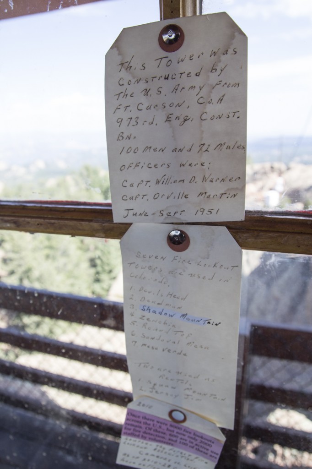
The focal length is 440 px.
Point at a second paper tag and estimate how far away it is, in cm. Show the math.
Position in the image: (182, 316)
Edge pixels: (171, 225), (195, 411)
Span in the image = sqrt((195 - 171)^2 + (411 - 225)^2) = 188 px
Physical span ≈ 11.6 cm
Distance = focal length * physical span / span in the image = 440 * 11.6 / 188 = 27.1 cm
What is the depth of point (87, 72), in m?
0.27
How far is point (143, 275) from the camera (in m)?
0.27
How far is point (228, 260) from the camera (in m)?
0.26
